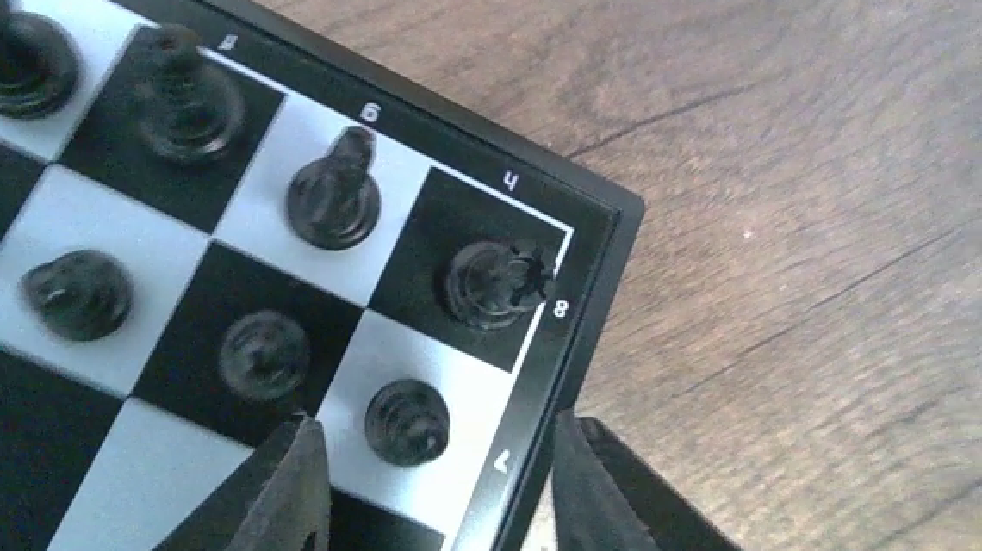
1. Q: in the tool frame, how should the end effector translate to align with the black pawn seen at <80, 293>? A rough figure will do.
Left 56 mm, up 16 mm.
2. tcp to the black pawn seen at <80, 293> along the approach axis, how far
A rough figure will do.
Approx. 18 mm.
